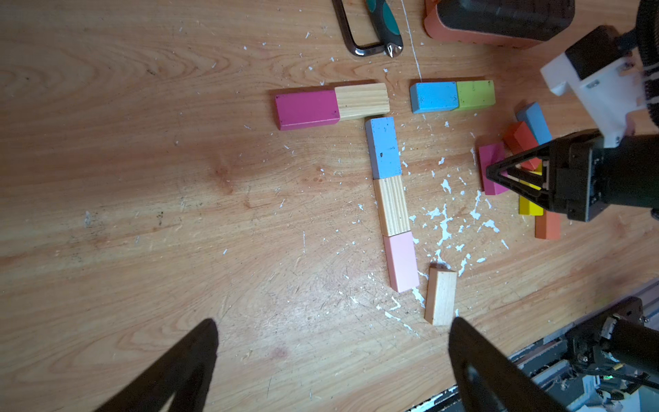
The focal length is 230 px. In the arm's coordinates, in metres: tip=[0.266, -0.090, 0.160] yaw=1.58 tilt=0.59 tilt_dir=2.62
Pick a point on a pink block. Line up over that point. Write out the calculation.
Pink block: at (401, 260)
Where the gripper would land: (288, 258)
Gap right in the image ≈ 0.122 m
Gap up in the image ≈ -0.008 m
Image right, in the arm's axes = (cos(yaw), sin(yaw)) = (cos(1.58), sin(1.58)) = (-0.009, 1.000)
Image up, in the arm's axes = (-sin(yaw), cos(yaw)) = (-1.000, -0.009)
Move = gap right * image right + gap up * image up = 0.122 * (-0.009, 1.000) + (-0.008) * (-1.000, -0.009) = (0.007, 0.122) m
Target = tip + move = (0.266, -0.090) + (0.007, 0.122) = (0.273, 0.032) m
Distance to move = sqrt(0.007^2 + 0.122^2) = 0.122 m
Lined up before moving (within 0.02 m)? 0.122 >= 0.02, so no
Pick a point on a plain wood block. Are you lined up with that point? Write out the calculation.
Plain wood block: at (361, 101)
Where the gripper would land: (288, 258)
Gap right in the image ≈ 0.074 m
Gap up in the image ≈ 0.151 m
Image right, in the arm's axes = (cos(yaw), sin(yaw)) = (cos(1.58), sin(1.58)) = (-0.009, 1.000)
Image up, in the arm's axes = (-sin(yaw), cos(yaw)) = (-1.000, -0.009)
Move = gap right * image right + gap up * image up = 0.074 * (-0.009, 1.000) + 0.151 * (-1.000, -0.009) = (-0.152, 0.073) m
Target = tip + move = (0.266, -0.090) + (-0.152, 0.073) = (0.114, -0.017) m
Distance to move = sqrt((-0.152)^2 + 0.073^2) = 0.169 m
Lined up (within 0.02 m)? 0.169 >= 0.02, so no
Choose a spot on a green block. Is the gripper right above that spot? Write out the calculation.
Green block: at (475, 94)
Where the gripper would land: (288, 258)
Gap right in the image ≈ 0.229 m
Gap up in the image ≈ 0.178 m
Image right, in the arm's axes = (cos(yaw), sin(yaw)) = (cos(1.58), sin(1.58)) = (-0.009, 1.000)
Image up, in the arm's axes = (-sin(yaw), cos(yaw)) = (-1.000, -0.009)
Move = gap right * image right + gap up * image up = 0.229 * (-0.009, 1.000) + 0.178 * (-1.000, -0.009) = (-0.180, 0.227) m
Target = tip + move = (0.266, -0.090) + (-0.180, 0.227) = (0.086, 0.137) m
Distance to move = sqrt((-0.180)^2 + 0.227^2) = 0.290 m
Lined up (within 0.02 m)? 0.290 >= 0.02, so no
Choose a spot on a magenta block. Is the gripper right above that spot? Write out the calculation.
Magenta block: at (307, 109)
Where the gripper would land: (288, 258)
Gap right in the image ≈ 0.016 m
Gap up in the image ≈ 0.136 m
Image right, in the arm's axes = (cos(yaw), sin(yaw)) = (cos(1.58), sin(1.58)) = (-0.009, 1.000)
Image up, in the arm's axes = (-sin(yaw), cos(yaw)) = (-1.000, -0.009)
Move = gap right * image right + gap up * image up = 0.016 * (-0.009, 1.000) + 0.136 * (-1.000, -0.009) = (-0.136, 0.015) m
Target = tip + move = (0.266, -0.090) + (-0.136, 0.015) = (0.130, -0.075) m
Distance to move = sqrt((-0.136)^2 + 0.015^2) = 0.137 m
Lined up (within 0.02 m)? 0.137 >= 0.02, so no
